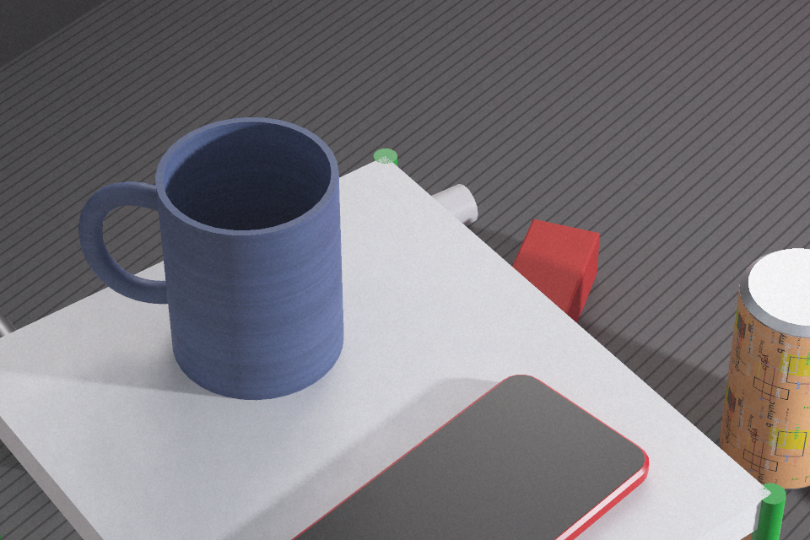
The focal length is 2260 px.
Query: Estimate how far from the lens the mug located at (240, 282) is. Reply in plain English.
Result: Along the camera's viewing axis, the mug located at (240, 282) is 897 mm out.
Query: How far off is the spot at pixel (626, 72) from whoever took this picture? Reply in plain English.
Result: Looking through the camera, the spot at pixel (626, 72) is about 1483 mm away.
Query: At what distance from the camera does the spot at pixel (515, 489) appear? Reply in plain English.
Result: The spot at pixel (515, 489) is at a depth of 894 mm.
Query: quick check: the spot at pixel (314, 308) or the spot at pixel (801, 348) closer to cam? Reply in plain English.
Result: Of the spot at pixel (801, 348) and the spot at pixel (314, 308), the one nearer the lens is the spot at pixel (314, 308).
Query: Now find how far the mug located at (240, 282) is from the spot at pixel (515, 489). Reply in plain English.
Result: The vector from the spot at pixel (515, 489) to the mug located at (240, 282) has a length of 137 mm.
Query: does the spot at pixel (79, 226) exceed 630 mm in distance from the camera
Result: Yes
Query: Of the spot at pixel (731, 369) and the spot at pixel (231, 149), which sits deeper in the scene? Reply in plain English.
Result: Comparing the spot at pixel (731, 369) with the spot at pixel (231, 149), the object at greater depth is the spot at pixel (731, 369).
